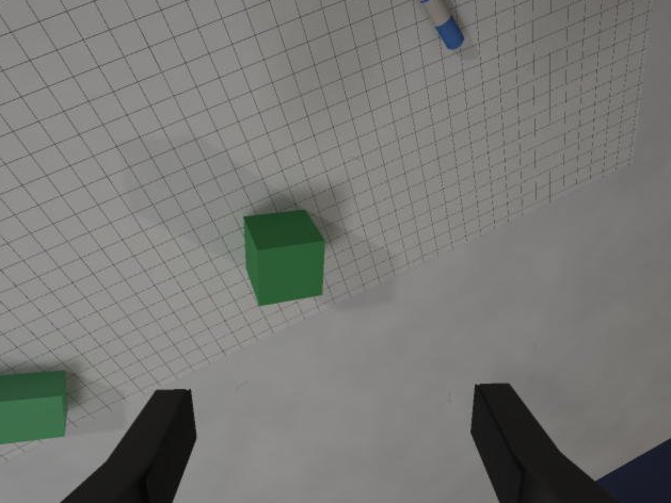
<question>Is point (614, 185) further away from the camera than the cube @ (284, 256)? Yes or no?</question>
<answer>yes</answer>
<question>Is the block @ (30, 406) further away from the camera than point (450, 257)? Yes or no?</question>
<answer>no</answer>
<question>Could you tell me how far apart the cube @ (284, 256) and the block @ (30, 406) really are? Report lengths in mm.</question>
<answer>139</answer>
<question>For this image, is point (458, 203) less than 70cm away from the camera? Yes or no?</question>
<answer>yes</answer>
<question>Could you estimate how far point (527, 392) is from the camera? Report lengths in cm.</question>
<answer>41.5</answer>
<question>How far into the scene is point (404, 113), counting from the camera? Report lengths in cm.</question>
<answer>23.2</answer>
